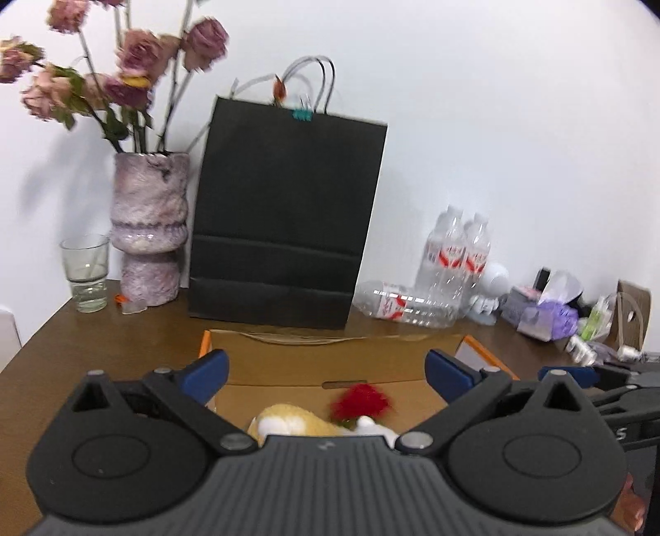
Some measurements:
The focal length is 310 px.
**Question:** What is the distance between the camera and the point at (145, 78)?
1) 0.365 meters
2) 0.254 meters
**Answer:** 2) 0.254 meters

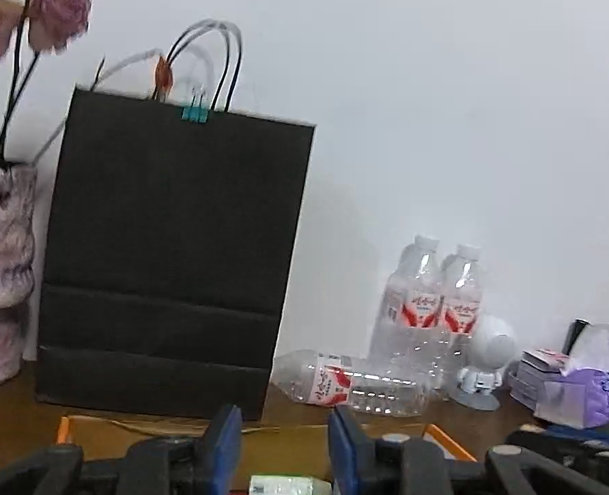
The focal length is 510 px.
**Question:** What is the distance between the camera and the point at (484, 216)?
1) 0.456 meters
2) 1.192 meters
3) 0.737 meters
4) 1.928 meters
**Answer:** 3) 0.737 meters

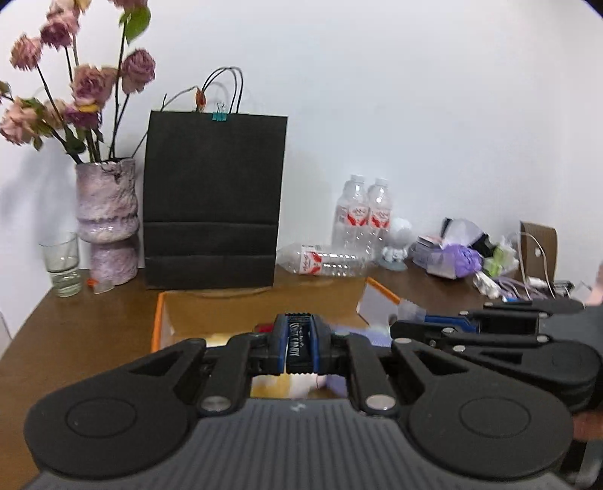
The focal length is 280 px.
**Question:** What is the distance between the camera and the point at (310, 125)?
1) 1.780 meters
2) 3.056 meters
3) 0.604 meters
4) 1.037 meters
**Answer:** 3) 0.604 meters

